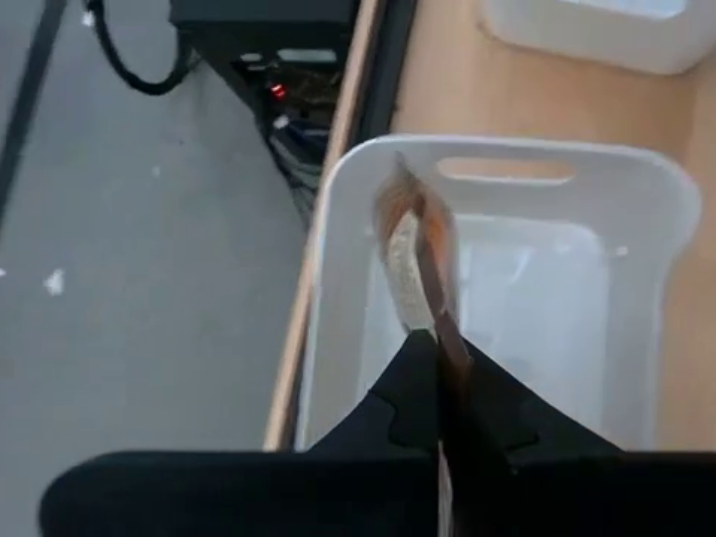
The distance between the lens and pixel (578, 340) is 0.23 metres.
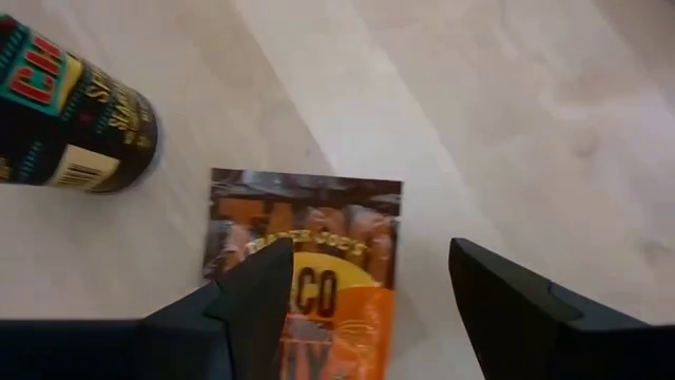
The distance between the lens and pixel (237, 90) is 0.15 metres.
